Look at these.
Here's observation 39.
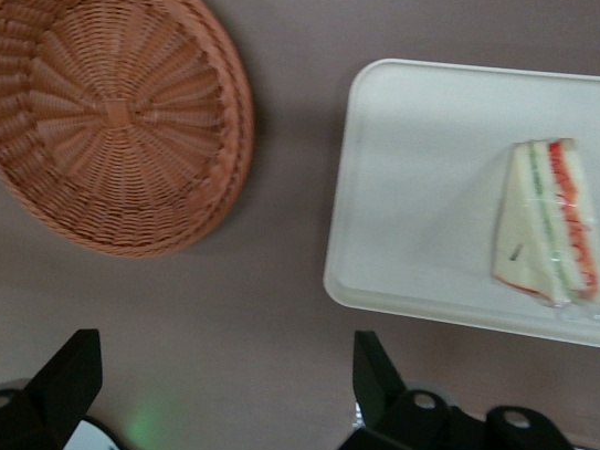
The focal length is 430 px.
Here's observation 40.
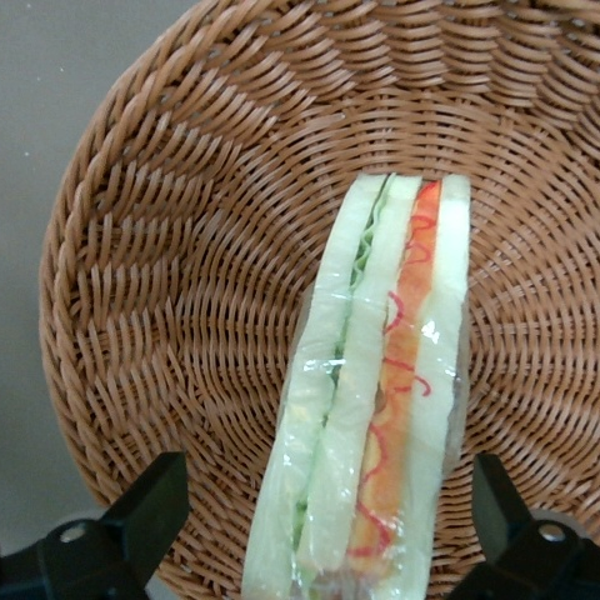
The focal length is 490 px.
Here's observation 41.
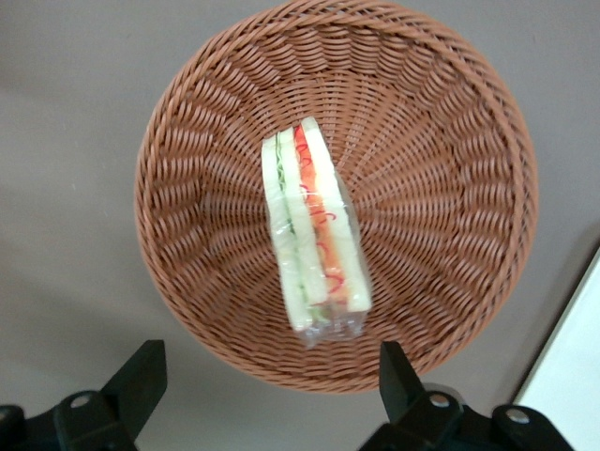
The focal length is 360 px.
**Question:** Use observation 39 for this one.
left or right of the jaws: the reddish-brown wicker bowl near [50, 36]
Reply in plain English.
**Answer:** With respect to the fingers, the reddish-brown wicker bowl near [50, 36] is located on the left.

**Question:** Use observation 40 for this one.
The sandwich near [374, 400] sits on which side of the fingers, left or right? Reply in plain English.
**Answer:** With respect to the fingers, the sandwich near [374, 400] is located on the right.

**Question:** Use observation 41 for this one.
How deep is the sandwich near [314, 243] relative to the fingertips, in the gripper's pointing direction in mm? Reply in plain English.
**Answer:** The gripper's remaining advance to be level with the sandwich near [314, 243] is 61 mm.

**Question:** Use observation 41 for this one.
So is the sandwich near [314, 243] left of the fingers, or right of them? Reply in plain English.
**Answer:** To center on the sandwich near [314, 243], the arm must translate right.

